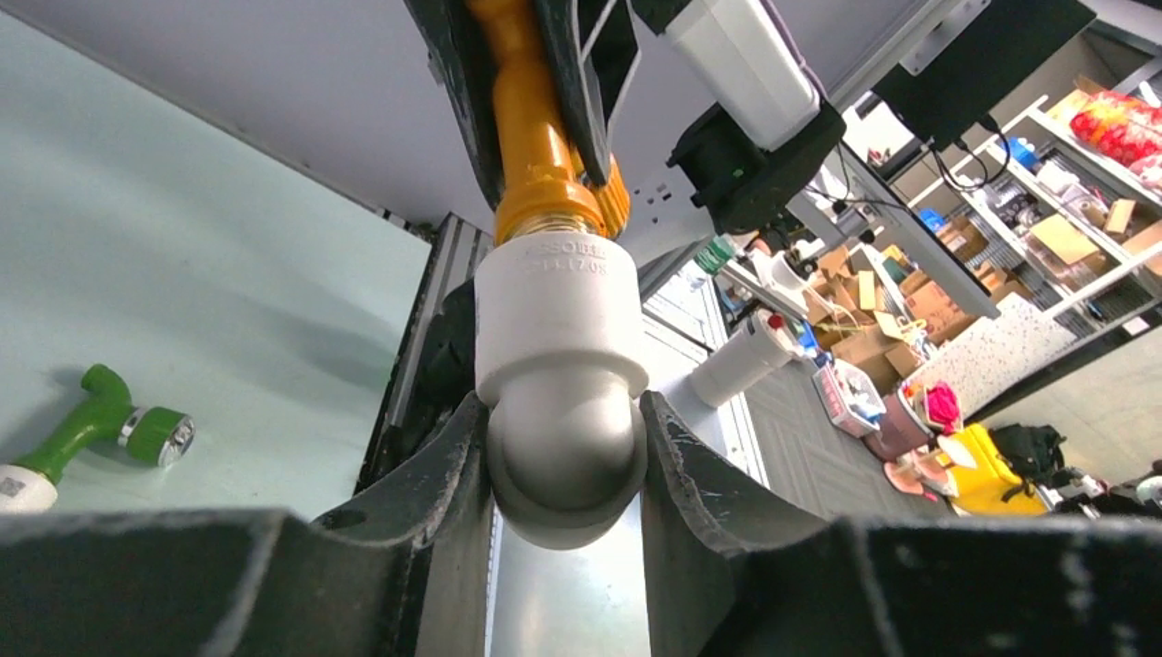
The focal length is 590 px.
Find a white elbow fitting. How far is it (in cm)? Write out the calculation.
Location: (562, 377)
Edges: (561, 232), (561, 548)
Apparent size = 548 - 232 = 316 px
Physical size ≈ 6.4 cm
Depth = focal length · physical size / apparent size = 590 · 6.4 / 316 = 11.9 cm
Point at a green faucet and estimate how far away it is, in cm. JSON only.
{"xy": [151, 430], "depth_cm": 39.8}
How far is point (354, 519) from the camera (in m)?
0.071
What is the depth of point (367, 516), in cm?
7.2
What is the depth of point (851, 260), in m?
4.340
